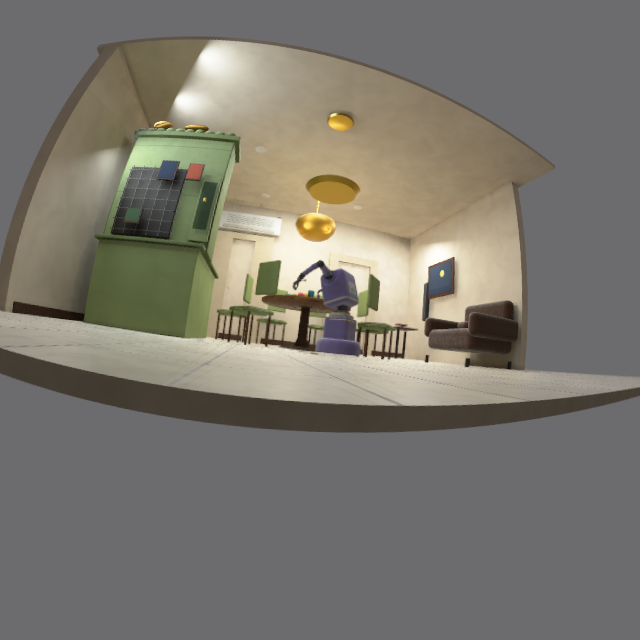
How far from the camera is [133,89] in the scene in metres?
2.425

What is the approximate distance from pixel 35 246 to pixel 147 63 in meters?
2.453

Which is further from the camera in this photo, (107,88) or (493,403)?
(107,88)

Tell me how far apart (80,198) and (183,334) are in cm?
197.8

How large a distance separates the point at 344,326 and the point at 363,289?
10.982 feet

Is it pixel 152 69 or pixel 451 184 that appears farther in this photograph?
pixel 451 184

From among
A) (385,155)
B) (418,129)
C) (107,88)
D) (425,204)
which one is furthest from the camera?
(425,204)

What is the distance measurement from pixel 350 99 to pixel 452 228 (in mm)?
3567

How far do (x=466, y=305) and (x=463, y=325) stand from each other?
1353 mm

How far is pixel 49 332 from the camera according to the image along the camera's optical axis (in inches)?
31.11

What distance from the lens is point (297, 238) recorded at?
6.444 m

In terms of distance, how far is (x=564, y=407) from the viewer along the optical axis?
0.633 metres

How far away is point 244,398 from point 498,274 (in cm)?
482.0

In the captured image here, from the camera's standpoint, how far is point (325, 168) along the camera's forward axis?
453.5 cm

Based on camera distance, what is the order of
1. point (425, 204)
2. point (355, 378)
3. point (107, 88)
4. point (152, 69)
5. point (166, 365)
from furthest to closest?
point (425, 204) → point (152, 69) → point (107, 88) → point (355, 378) → point (166, 365)

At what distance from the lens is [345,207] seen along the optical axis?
5.932 meters

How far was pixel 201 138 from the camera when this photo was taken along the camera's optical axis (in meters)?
2.992

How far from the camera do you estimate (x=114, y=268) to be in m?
2.596

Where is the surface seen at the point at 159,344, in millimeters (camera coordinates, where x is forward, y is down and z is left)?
(1302, 121, 794)

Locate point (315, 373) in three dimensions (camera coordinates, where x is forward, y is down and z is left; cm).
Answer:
(96.2, 17.7, 1.5)

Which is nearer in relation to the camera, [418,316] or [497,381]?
[497,381]

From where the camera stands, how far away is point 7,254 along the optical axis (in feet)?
4.630

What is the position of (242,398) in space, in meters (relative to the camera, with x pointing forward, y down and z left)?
(0.435, 0.122, 0.120)
